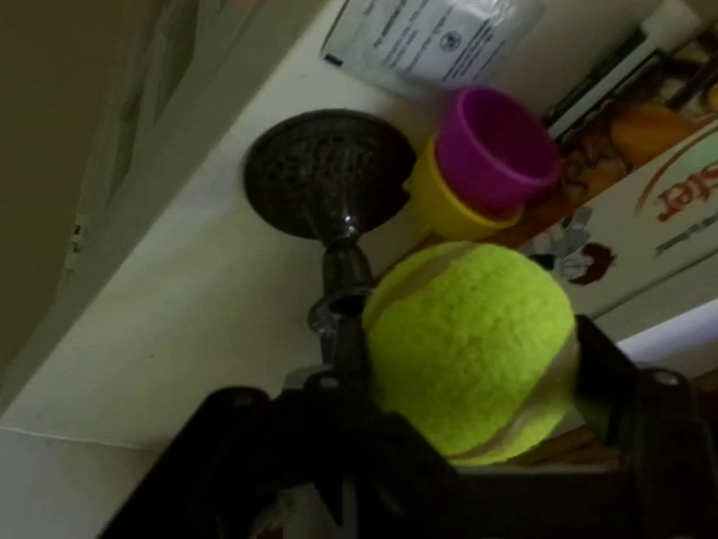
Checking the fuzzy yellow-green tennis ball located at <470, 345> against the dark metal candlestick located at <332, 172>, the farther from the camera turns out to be the dark metal candlestick.
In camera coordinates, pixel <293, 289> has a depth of 14.9 inches.
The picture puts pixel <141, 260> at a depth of 13.2 inches.
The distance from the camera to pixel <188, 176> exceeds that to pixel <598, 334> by 5.6 inches.
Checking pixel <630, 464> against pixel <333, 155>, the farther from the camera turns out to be pixel <333, 155>.
